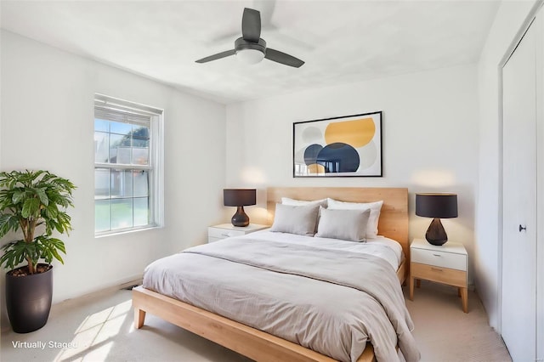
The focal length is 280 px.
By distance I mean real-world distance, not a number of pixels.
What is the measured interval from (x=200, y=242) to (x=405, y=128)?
333cm

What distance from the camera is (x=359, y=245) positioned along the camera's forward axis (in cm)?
283

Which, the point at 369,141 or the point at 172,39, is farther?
the point at 369,141

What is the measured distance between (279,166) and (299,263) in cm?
233

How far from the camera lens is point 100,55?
286cm

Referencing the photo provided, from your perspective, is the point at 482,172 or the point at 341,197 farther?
the point at 341,197

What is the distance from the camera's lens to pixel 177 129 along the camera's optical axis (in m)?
3.97

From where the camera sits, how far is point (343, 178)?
3789 millimetres

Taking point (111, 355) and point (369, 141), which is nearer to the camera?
point (111, 355)

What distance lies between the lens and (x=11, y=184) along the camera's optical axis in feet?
7.31

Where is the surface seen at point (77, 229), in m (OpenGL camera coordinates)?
(-2.02, -0.51, -2.87)

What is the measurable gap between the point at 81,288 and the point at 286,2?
131 inches

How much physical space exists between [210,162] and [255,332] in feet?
10.6

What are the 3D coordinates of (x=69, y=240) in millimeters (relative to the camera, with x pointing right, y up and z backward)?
(-2063, -610, -2803)

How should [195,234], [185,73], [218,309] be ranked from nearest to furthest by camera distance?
[218,309]
[185,73]
[195,234]

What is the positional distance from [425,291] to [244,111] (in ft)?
11.9

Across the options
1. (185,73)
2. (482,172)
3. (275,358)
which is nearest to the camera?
(275,358)

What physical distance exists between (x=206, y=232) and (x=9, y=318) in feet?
7.97

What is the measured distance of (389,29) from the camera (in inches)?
92.4

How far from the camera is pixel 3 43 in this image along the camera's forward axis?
2.38 meters

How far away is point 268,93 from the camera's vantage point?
13.7 feet

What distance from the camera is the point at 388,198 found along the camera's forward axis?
11.2ft

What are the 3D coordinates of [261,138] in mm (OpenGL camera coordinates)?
(-173, 700, -4492)
